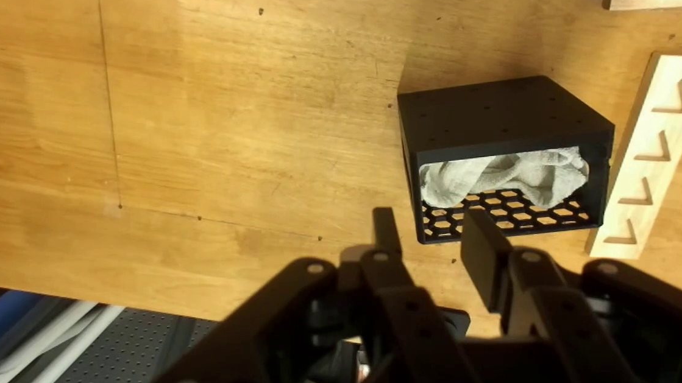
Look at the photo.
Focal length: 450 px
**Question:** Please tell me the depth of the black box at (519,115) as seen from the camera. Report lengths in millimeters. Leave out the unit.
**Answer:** 324

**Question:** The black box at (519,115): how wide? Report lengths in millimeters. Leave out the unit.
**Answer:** 134

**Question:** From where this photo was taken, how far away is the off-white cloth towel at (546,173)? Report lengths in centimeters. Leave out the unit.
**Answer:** 33.7

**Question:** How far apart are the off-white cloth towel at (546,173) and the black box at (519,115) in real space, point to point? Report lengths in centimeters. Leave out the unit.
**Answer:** 5.1

